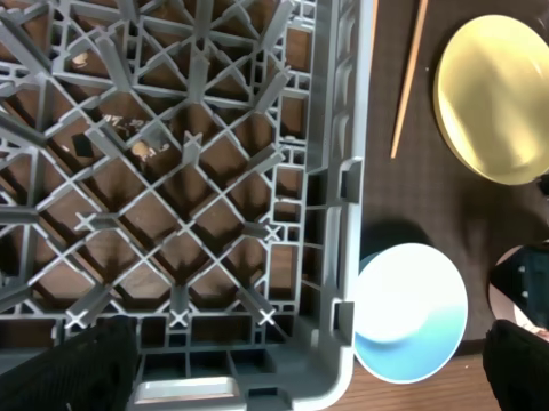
- gripper-frame offset to the dish rack at (121,102): left 14.7 cm, up 1.9 cm, forward 22.1 cm
- jaw tip to the light blue bowl at (404,360) distance: 27.8 cm
- the yellow plate at (500,93) distance from fingertips: 41.8 cm
